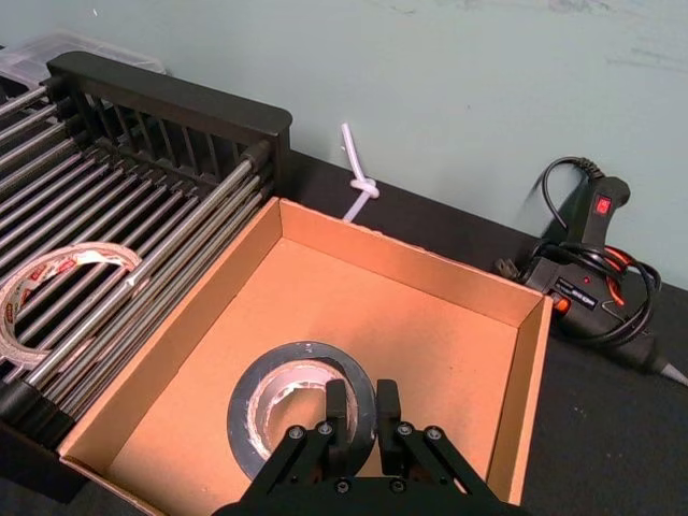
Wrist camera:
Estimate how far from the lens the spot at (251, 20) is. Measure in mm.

About 350 mm.

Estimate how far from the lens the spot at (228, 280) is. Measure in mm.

About 280 mm.

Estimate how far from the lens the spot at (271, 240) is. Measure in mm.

About 320 mm.

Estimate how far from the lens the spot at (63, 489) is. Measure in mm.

About 204 mm.

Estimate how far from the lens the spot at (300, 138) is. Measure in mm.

About 411 mm.

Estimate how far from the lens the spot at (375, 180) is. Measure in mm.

About 399 mm.

